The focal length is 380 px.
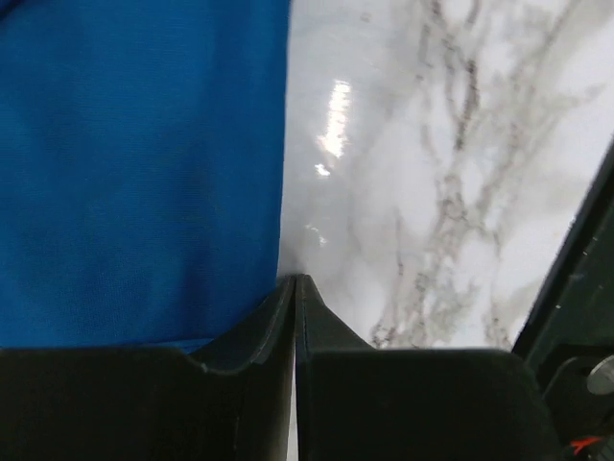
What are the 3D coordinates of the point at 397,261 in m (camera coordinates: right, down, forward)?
(0.037, 0.011, 0.157)

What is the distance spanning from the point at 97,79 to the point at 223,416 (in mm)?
102

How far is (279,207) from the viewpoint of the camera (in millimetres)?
137

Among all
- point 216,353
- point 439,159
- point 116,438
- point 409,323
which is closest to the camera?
point 116,438

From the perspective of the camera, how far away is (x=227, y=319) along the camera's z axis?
0.487 ft

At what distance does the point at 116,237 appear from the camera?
128 mm

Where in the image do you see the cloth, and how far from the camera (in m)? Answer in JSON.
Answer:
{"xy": [143, 163], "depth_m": 0.118}

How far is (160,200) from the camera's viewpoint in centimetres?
12.4

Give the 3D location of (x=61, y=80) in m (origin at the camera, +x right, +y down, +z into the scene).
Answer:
(-0.069, -0.043, 0.103)

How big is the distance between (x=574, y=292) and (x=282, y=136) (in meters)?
0.163

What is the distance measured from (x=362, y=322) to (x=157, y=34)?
0.433 feet

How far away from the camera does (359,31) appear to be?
11.6cm

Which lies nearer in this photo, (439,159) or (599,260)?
(439,159)

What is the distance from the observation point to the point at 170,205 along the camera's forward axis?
12.5cm

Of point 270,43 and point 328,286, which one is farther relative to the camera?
point 328,286

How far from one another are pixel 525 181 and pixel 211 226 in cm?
12.4

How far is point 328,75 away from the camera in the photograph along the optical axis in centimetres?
12.0

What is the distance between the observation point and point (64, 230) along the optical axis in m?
0.124
